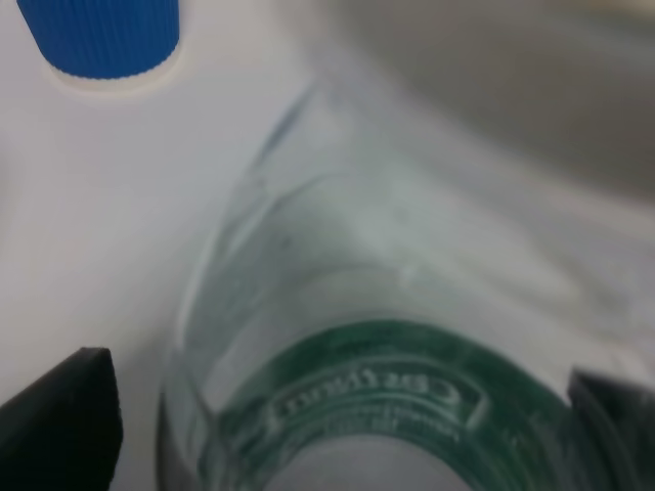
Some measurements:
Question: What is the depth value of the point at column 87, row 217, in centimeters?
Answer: 24.9 cm

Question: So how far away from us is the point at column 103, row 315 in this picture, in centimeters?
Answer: 21.9 cm

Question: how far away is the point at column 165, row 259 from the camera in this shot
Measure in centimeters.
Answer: 23.7 cm

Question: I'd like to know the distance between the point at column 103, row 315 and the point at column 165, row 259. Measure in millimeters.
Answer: 31 mm

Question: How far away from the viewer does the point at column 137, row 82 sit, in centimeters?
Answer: 30.6 cm

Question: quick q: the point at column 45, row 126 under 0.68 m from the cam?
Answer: yes

